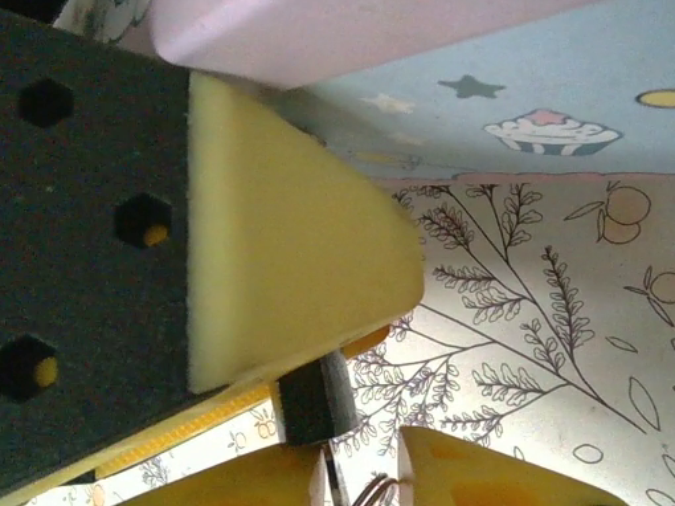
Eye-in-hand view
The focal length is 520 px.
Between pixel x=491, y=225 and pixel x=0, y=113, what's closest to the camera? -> Pixel x=0, y=113.
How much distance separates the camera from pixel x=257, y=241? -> 0.055 meters.
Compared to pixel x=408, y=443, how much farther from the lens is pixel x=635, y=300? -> 0.031 meters.
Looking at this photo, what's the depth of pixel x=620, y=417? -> 0.112 meters.
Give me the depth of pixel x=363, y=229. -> 0.067 meters.
